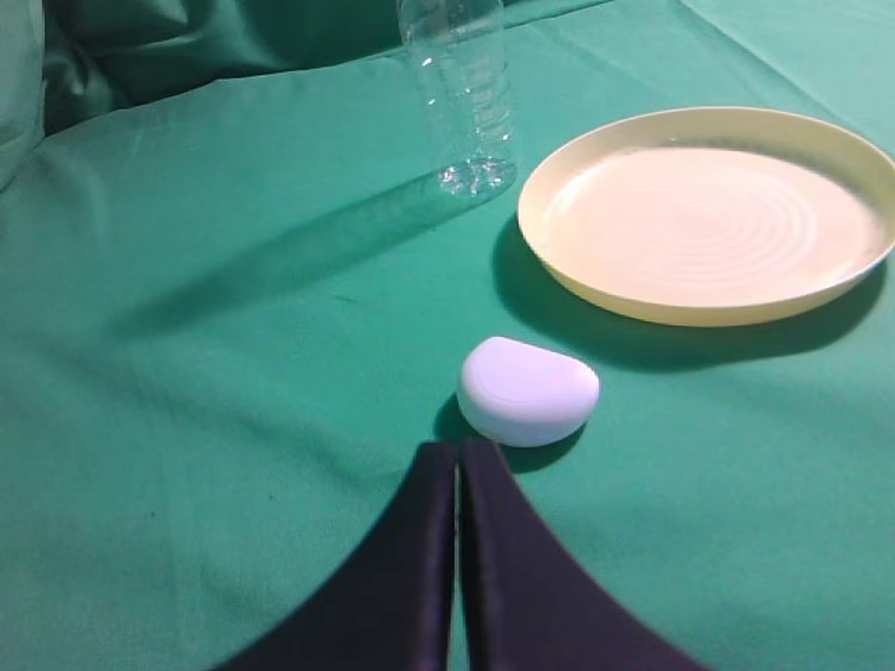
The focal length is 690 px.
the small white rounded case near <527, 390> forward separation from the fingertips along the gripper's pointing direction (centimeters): 14.4
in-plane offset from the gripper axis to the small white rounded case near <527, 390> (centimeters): right 2.9 / down 5.5
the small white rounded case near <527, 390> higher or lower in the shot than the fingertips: higher
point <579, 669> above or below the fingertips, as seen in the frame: below
